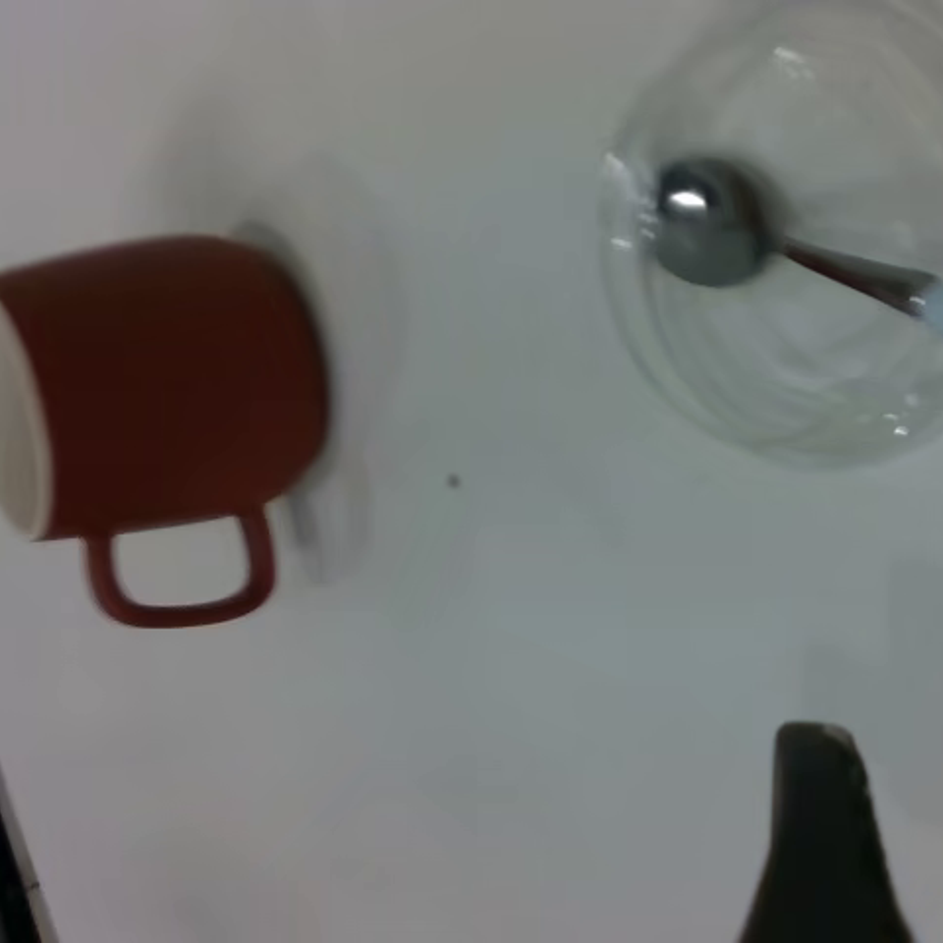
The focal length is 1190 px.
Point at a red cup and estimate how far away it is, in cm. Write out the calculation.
Location: (166, 397)
Edge pixels: (163, 240), (163, 627)
Span in pixels = 627 - 240 = 387 px
True span: about 12.2 cm
Distance from the camera = focal length * true span / span in pixels = 1190 * 12.2 / 387 = 37.5 cm
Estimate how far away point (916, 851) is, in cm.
24.9
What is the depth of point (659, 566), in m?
0.289
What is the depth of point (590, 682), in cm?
31.9
